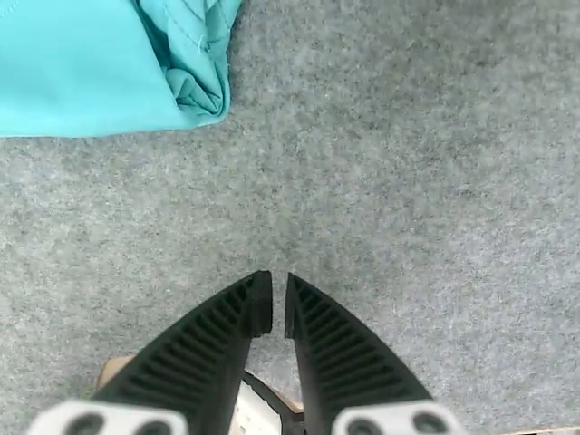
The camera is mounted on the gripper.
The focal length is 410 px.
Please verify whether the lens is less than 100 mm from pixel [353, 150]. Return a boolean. False
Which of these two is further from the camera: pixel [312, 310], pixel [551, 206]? pixel [551, 206]
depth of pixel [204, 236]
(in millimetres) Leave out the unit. 218
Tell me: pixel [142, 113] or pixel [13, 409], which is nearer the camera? pixel [142, 113]
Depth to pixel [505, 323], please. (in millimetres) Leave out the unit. 241
